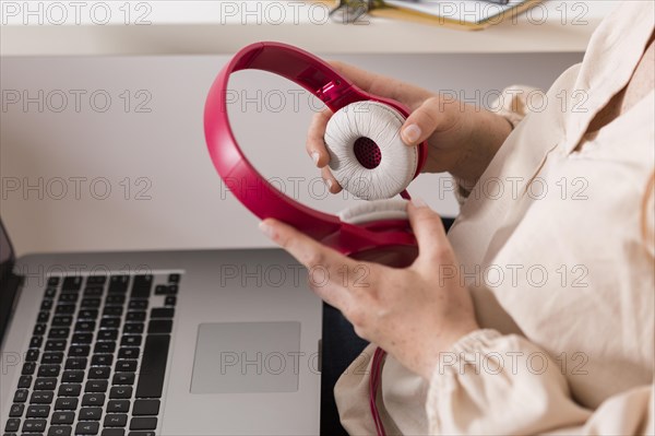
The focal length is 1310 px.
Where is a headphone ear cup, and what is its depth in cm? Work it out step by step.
Position in the image: (370, 150)
Opposite edges: (347, 105), (393, 196)
Size in pixels = sqrt((393 - 347)^2 + (196 - 105)^2) = 102 px
True size ≈ 7.1 cm
Distance = focal length * true size / size in pixels = 1310 * 7.1 / 102 = 91.2 cm
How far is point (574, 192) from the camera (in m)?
0.823
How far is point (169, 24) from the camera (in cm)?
108.6
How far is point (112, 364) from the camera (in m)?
1.096
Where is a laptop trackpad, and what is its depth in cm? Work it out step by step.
Position in the image: (247, 357)
Opposite edges: (193, 363), (299, 353)
Size in pixels = sqrt((299 - 193)^2 + (363 - 353)^2) = 106 px
True size ≈ 8.9 cm
Distance = focal length * true size / size in pixels = 1310 * 8.9 / 106 = 110.0 cm
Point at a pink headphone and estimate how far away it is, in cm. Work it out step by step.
Position in the image: (265, 200)
Opposite edges: (230, 60), (403, 266)
Size in pixels = sqrt((403 - 230)^2 + (266 - 60)^2) = 269 px
True size ≈ 18.0 cm
Distance = focal length * true size / size in pixels = 1310 * 18.0 / 269 = 87.7 cm
